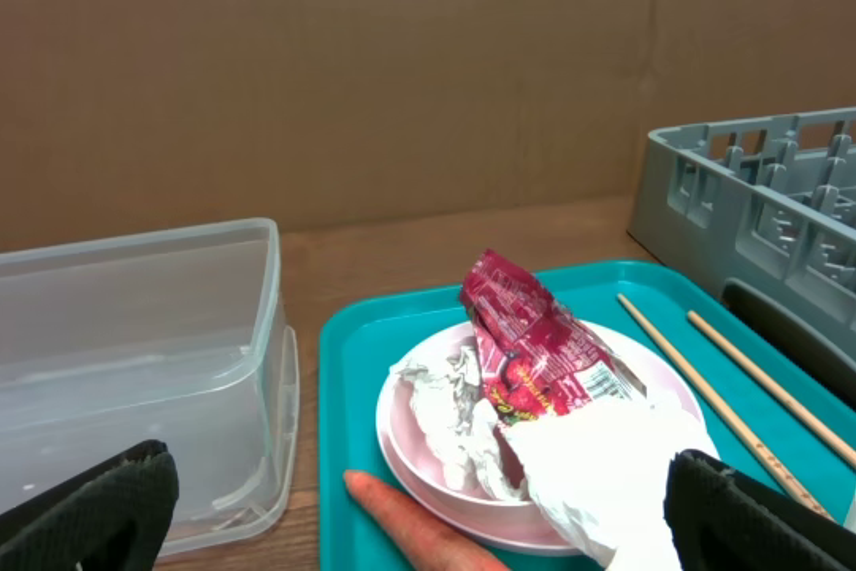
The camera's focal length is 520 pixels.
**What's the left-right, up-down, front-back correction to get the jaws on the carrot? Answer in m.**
right by 0.001, then down by 0.133, then forward by 0.088

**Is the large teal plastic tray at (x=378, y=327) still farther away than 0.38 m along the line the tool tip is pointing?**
nope

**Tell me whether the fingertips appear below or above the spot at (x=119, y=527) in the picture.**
above

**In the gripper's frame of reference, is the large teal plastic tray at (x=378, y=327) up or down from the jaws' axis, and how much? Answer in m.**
down by 0.144

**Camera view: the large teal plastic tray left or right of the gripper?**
left

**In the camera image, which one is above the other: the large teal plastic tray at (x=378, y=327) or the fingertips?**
the large teal plastic tray at (x=378, y=327)

